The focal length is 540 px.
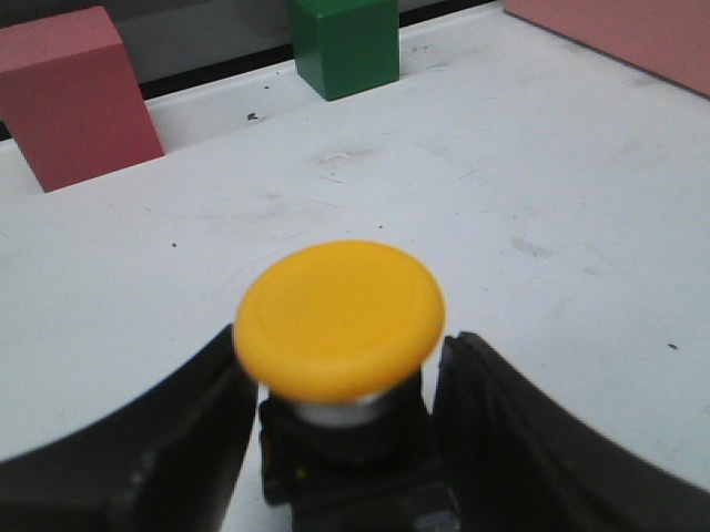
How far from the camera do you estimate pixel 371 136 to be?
0.286 meters

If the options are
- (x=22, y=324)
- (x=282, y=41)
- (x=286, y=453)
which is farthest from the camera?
(x=282, y=41)

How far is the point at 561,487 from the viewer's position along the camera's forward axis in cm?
7.0

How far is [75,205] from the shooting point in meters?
0.257

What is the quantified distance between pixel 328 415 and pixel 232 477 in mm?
22

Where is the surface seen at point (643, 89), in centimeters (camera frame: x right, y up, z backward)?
(15.6, 8.3, -29.8)

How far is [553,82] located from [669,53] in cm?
5.8

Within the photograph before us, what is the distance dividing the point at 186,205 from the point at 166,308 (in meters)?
0.064

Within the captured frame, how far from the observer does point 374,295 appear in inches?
4.01

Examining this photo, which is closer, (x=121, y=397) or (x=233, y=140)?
(x=121, y=397)

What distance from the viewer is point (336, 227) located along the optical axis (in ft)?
0.758

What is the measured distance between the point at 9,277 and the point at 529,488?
0.220 m

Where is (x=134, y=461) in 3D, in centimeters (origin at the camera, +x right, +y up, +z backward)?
(-2.8, -2.8, -7.0)

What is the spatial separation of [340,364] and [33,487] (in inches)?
1.77

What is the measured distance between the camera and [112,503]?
0.203ft

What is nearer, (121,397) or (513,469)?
(513,469)

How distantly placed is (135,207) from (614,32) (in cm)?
27.7

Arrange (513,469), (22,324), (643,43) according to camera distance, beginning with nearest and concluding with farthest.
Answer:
(513,469) < (22,324) < (643,43)

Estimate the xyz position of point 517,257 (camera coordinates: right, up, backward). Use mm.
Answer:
(62, -6, -210)

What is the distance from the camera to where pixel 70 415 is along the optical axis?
0.172 meters

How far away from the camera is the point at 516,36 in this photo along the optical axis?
1.200 feet

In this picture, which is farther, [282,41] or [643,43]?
[282,41]

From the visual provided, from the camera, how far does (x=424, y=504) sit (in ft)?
0.345
